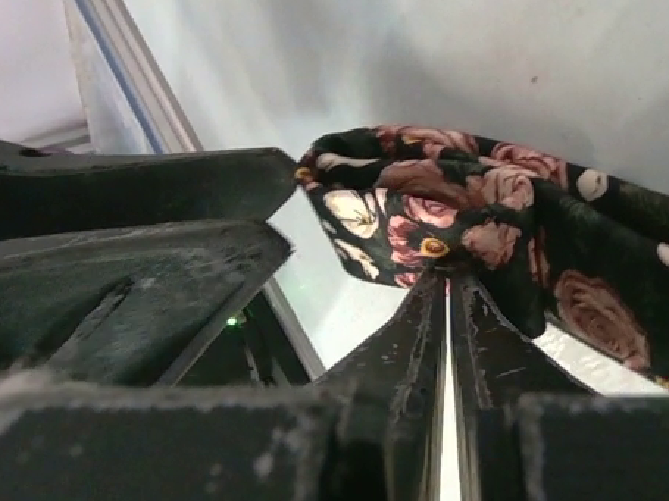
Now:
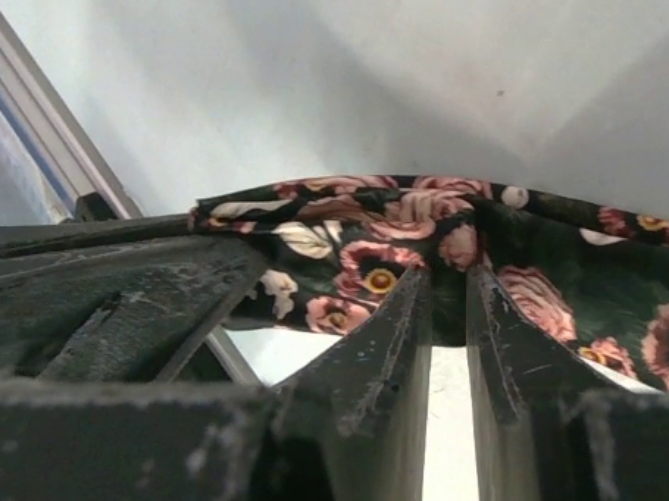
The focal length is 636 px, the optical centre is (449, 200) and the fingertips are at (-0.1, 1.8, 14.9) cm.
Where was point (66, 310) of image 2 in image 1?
[80, 293]
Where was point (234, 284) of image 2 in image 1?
[249, 274]
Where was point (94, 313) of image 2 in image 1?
[106, 298]
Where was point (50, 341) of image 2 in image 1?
[65, 323]
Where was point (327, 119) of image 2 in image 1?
[375, 99]
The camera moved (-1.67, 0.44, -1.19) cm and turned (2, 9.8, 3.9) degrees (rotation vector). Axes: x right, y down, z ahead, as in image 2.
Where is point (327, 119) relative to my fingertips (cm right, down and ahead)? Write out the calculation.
Match in image 1: (375, 99)
Lens distortion: small
Without the rotation = (375, 99) rotated by (-2, -9.8, -3.9) degrees = (256, 128)
Disparity in x = 256 − 327 = -71 px
Pixels from centre = 256 − 449 = -193 px
Depth = (focal length × move right − pixels from centre × move ahead) ÷ disparity = (636 × (-1.67) − (-193) × (-1.19)) ÷ (-71) = (-1062.12 − 229.67) ÷ (-71) = -1291.79 ÷ (-71) = 18.2 cm
Right of the camera = (x − centre x) × depth ÷ focal length = (327 − 449) × 18.2 ÷ 636 = -3.5 cm
Down from the camera = (y − centre y) × depth ÷ focal length = (119 − 200) × 18.2 ÷ 636 = -2.3 cm
From the fingertips = (right, down, depth) − fingertips = (-3.5, -2.3, 18.2) − (-0.1, 1.8, 14.9) = (-3.4, -4.1, 3.3) cm
Between the fingers? no
